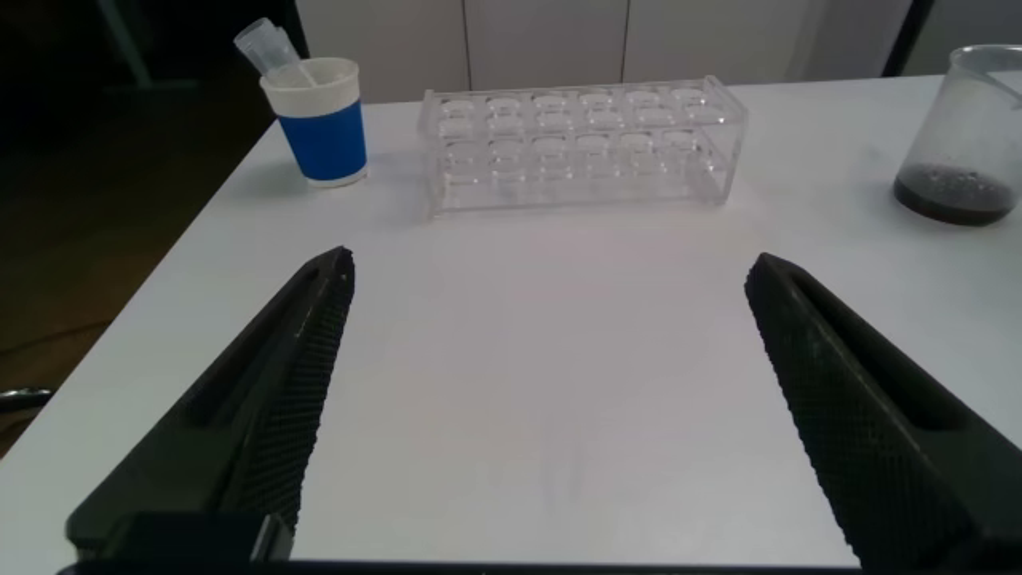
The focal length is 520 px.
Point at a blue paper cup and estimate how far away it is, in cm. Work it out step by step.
Position in the image: (316, 111)
Edge pixels: (303, 61), (351, 181)
Apparent size = √((351 − 303)² + (181 − 61)²) = 129 px
Actual size ≈ 10.7 cm
Distance = focal length × actual size / apparent size = 520 × 10.7 / 129 = 43.1 cm
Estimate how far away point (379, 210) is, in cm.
42.8
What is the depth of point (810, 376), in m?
0.094
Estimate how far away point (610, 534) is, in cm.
21.9
